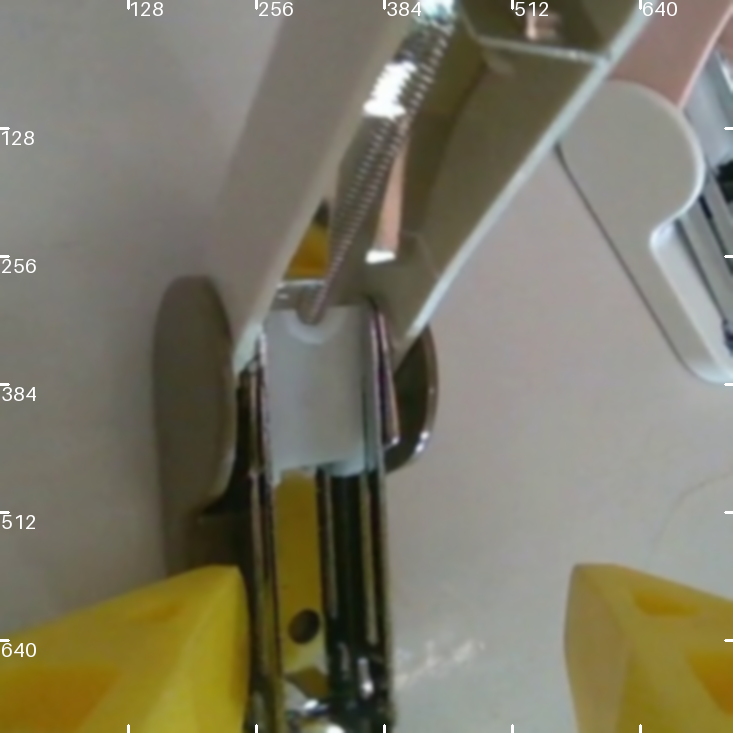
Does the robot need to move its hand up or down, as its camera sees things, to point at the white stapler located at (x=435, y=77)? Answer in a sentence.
To aim directly at the white stapler located at (x=435, y=77), the end effector must shift, in its own camera frame, up.
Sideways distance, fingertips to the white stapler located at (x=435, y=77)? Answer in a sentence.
Measured left/right from the fingertips, the white stapler located at (x=435, y=77) sits 2 millimeters right.
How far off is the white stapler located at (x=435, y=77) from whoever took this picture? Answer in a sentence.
The white stapler located at (x=435, y=77) lies at roughly 68 millimeters from the camera.
